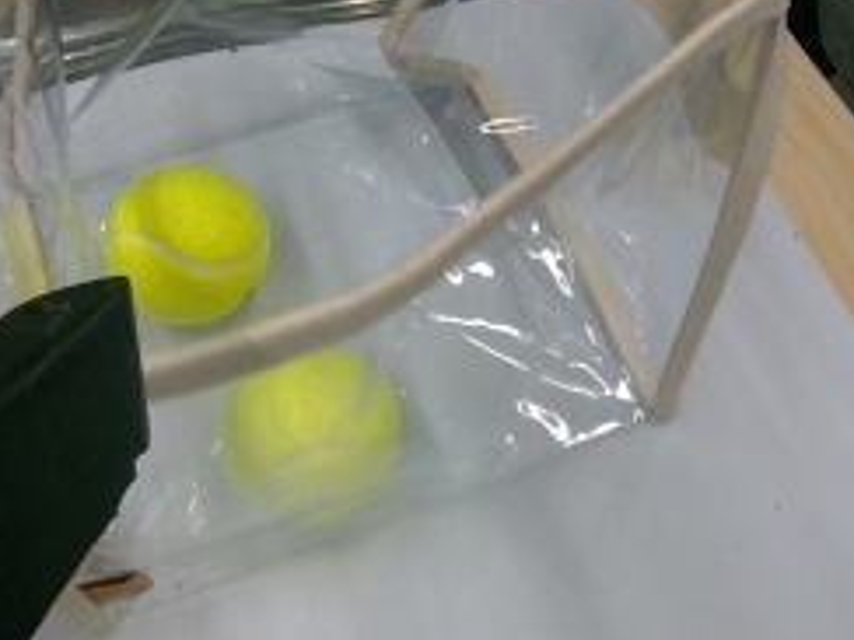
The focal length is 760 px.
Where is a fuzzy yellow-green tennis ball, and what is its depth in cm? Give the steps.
Pixel: (187, 239)
Opposite edges: (106, 244), (267, 244)
Apparent size = 267 - 106 = 161 px
Physical size ≈ 6.2 cm
Distance from the camera = focal length · physical size / apparent size = 760 · 6.2 / 161 = 29.3 cm
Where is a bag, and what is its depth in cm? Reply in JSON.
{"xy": [239, 47], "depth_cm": 40.7}
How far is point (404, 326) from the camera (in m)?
0.35
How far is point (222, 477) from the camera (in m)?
0.31
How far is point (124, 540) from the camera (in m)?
0.30
